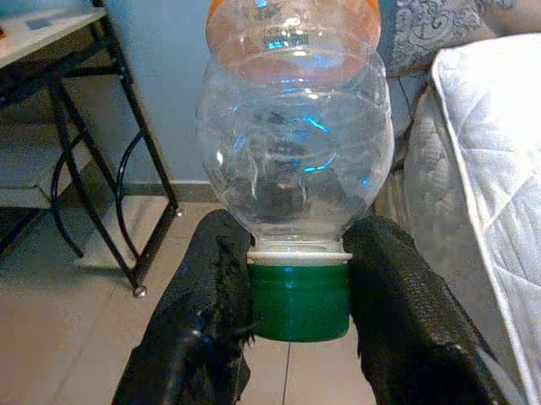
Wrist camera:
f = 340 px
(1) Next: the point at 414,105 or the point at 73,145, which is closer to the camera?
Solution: point at 414,105
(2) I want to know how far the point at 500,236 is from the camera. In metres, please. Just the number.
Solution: 0.351
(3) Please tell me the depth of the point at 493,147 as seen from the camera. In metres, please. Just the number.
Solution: 0.425
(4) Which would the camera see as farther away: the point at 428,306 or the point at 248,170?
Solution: point at 248,170
